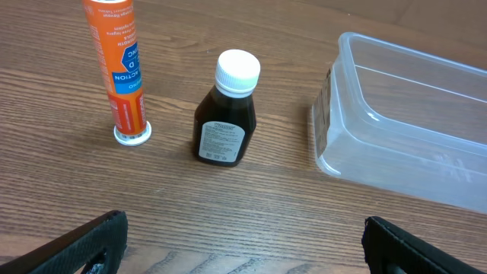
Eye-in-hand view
**Question:** What's the 3D distance the white cap near (237, 72) to the orange tube near (119, 68)? A rough figure will do. Don't use digits.
**Answer:** eight centimetres

**Question:** will need to grip the white cap, how wide is it
A rough figure will do. Don't use digits.
**Answer:** three centimetres

